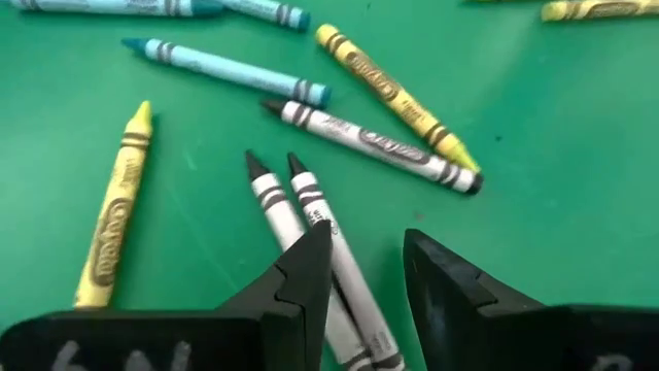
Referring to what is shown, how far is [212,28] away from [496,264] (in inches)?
6.11

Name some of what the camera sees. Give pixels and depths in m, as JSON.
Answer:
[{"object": "yellow crayon", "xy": [114, 211], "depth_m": 0.112}]

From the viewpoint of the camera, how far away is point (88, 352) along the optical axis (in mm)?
38

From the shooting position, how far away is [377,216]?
4.91 inches

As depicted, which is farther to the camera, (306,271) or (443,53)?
(443,53)

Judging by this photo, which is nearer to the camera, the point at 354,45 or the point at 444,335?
the point at 444,335

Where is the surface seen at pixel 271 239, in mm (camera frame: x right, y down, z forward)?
(-22, 19, 119)

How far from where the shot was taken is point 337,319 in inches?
4.22

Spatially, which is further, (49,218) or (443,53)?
(443,53)

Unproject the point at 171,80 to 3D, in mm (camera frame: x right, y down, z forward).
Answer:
(-68, -45, 140)

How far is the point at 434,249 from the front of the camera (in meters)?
0.087

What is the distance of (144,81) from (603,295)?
0.645 feet

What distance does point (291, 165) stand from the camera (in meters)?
0.127

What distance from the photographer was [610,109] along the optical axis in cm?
15.1

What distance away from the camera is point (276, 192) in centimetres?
12.0

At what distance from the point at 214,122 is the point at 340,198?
0.060 metres

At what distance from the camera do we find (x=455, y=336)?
6.9 cm

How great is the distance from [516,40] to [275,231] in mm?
147
